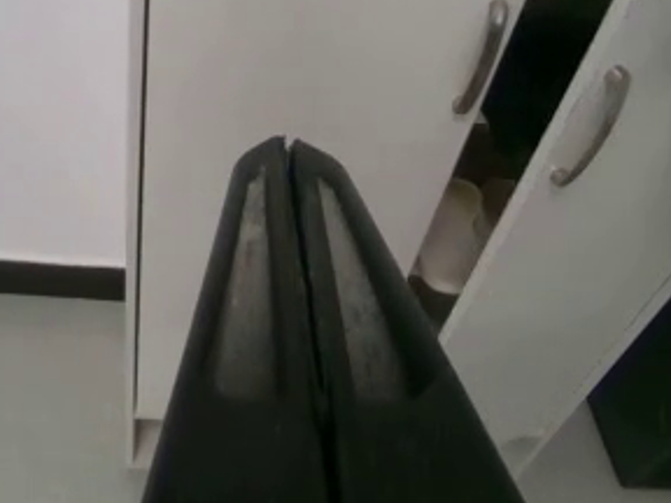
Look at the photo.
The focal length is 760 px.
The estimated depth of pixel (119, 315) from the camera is 116.7 centimeters.
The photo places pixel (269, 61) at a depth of 53.3 centimeters.
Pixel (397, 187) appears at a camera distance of 65.6 centimeters.
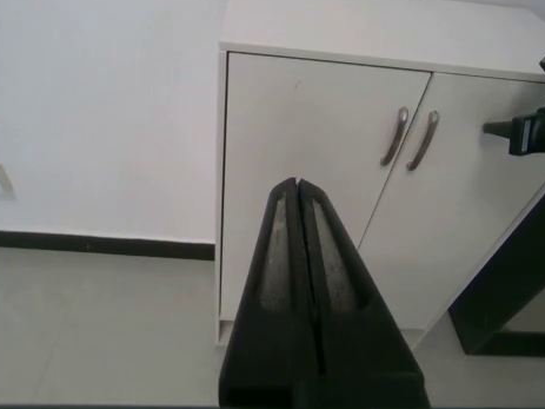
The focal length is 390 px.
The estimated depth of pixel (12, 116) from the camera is 84.4 centimeters.
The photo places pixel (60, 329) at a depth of 100.6 centimeters.
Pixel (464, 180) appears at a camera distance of 62.1 centimeters.
